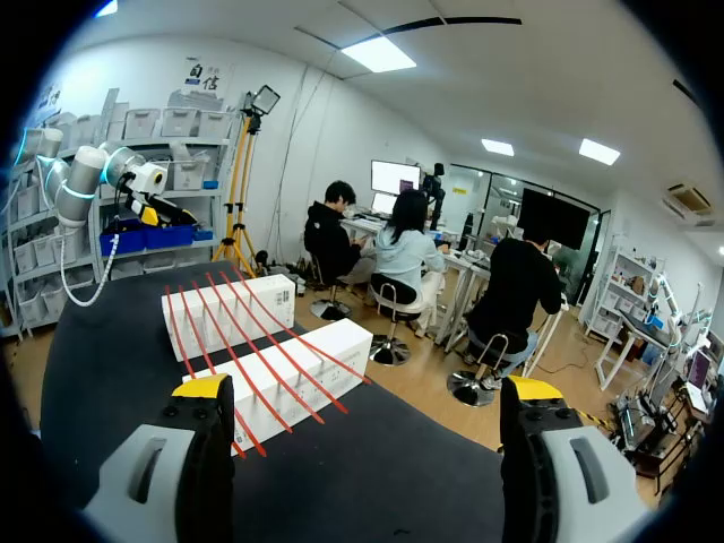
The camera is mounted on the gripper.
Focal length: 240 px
More than 14 feet between the camera and the point at 250,201? Answer: no
More than 4.1 feet between the camera and the point at 483,272? Answer: yes
More than 10 feet between the camera and the point at 380,296? Answer: no
More than 20 feet between the camera and the point at 259,272? Answer: no
More than 20 feet between the camera and the point at 397,122? Answer: no
